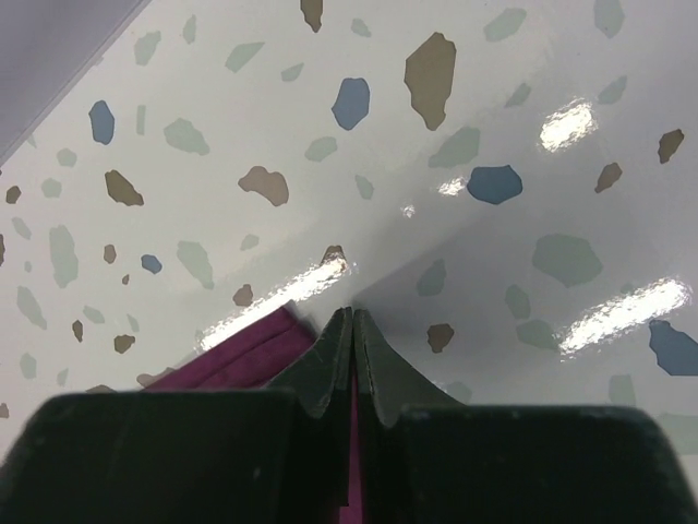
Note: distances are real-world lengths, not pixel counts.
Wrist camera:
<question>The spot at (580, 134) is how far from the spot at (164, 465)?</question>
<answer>About 130 mm</answer>
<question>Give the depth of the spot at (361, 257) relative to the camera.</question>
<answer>About 147 mm</answer>
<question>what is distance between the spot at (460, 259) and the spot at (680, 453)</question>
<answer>About 92 mm</answer>
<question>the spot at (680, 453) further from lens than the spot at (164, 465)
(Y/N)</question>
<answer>Y</answer>
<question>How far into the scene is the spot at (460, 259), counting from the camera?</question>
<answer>About 138 mm</answer>
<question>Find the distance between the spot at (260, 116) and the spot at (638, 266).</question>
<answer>About 128 mm</answer>
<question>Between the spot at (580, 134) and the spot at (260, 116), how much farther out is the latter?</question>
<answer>About 24 mm</answer>
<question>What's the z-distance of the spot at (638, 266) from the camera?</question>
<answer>About 124 mm</answer>
